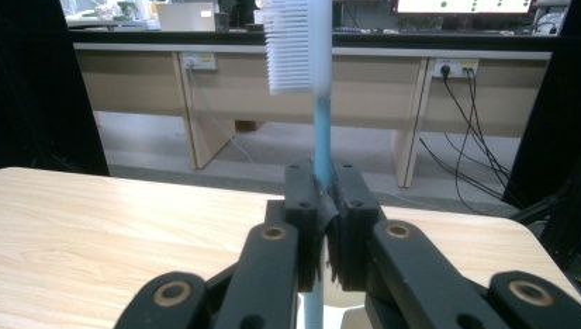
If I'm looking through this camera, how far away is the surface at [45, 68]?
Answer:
1.14 m
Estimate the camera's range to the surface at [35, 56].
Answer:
1.12 m
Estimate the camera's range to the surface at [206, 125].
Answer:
1.79 m
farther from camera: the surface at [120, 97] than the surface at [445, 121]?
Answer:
yes
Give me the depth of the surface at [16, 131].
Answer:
1.21 m
